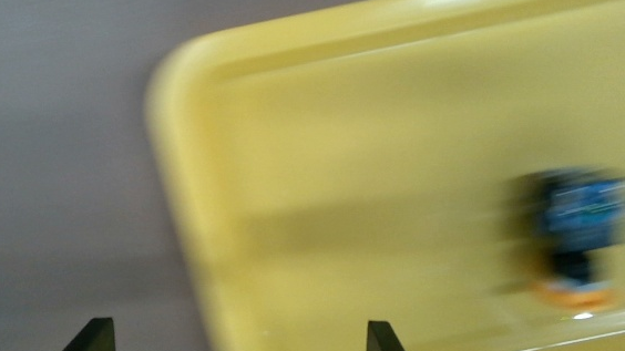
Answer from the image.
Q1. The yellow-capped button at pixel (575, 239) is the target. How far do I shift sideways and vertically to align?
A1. Along its own axes, the gripper should go toward the yellow-capped button at pixel (575, 239) by 18 centimetres right and 2 centimetres up.

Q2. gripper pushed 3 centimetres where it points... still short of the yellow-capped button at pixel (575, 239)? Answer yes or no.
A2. Yes

